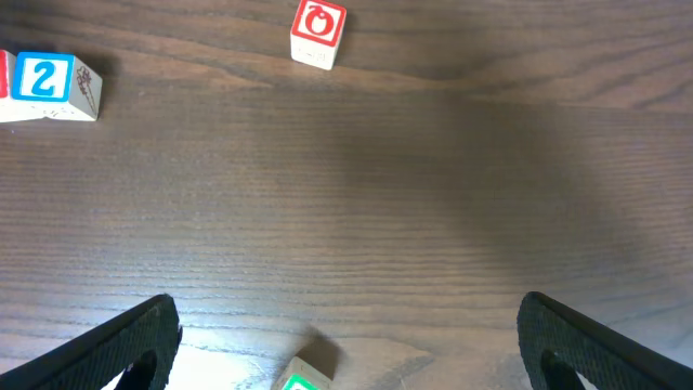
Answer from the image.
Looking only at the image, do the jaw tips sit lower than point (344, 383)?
No.
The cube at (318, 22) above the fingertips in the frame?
Yes.
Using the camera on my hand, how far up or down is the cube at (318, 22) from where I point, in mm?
Up: 78 mm.
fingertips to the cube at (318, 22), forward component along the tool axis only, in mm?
About 174 mm.
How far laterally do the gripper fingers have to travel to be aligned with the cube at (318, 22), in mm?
Left: 17 mm.
